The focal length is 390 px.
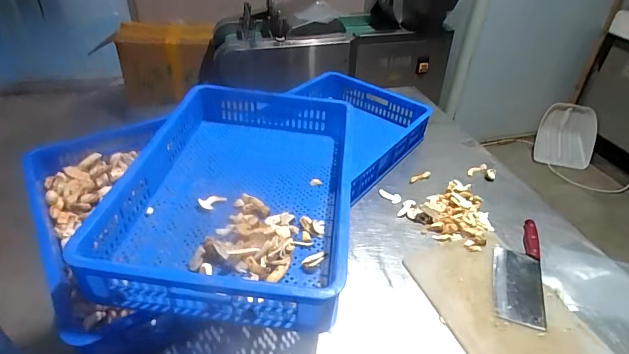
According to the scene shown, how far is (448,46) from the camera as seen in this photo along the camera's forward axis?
2237 mm

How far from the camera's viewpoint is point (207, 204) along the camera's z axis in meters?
0.79

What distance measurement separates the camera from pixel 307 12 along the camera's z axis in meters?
1.99

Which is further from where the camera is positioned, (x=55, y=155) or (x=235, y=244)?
(x=55, y=155)

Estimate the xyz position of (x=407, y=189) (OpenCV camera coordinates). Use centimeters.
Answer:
(26.2, 3.5, 109.6)

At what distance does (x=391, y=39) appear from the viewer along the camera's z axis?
2.18 m

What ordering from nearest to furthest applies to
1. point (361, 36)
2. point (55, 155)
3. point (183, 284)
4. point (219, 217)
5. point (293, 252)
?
point (183, 284), point (293, 252), point (219, 217), point (55, 155), point (361, 36)

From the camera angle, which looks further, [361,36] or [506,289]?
[361,36]

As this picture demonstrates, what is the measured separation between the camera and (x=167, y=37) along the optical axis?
8.493 ft

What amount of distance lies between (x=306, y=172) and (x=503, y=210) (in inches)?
20.96

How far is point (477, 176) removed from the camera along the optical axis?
3.772ft

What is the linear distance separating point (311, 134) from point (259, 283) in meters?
0.58

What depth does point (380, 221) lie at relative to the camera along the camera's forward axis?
3.174 feet

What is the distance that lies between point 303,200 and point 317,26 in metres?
1.49

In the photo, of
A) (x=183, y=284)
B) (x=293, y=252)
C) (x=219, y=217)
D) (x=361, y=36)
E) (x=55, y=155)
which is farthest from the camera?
(x=361, y=36)

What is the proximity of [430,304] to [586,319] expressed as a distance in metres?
0.30

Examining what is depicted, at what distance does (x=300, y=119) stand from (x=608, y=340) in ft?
2.66

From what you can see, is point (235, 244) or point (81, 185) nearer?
point (235, 244)

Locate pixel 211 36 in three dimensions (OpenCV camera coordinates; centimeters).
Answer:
(-66.3, -90.4, 248.5)

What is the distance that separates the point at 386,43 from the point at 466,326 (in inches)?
70.15

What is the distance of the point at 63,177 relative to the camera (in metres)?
0.94

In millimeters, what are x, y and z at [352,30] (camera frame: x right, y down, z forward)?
(216, -840, 2213)

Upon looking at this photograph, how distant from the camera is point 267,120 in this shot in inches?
41.85
